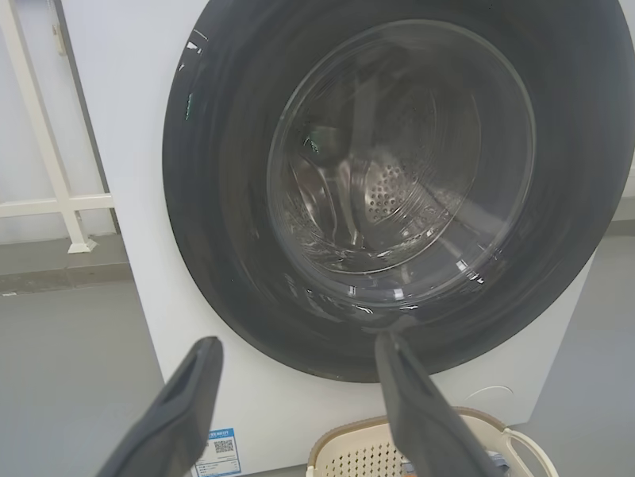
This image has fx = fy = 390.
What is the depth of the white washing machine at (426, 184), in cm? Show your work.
Physical span ≈ 52.0 cm
Edge pixels: (125, 242), (633, 146)
Span in the image = √((633 − 125)² + (242 − 146)²) = 517 px
Depth = focal length × physical span / span in the image = 390 × 52.0 / 517 = 39.2 cm
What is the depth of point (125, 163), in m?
0.350
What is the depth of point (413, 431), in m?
0.085
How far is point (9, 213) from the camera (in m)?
1.118
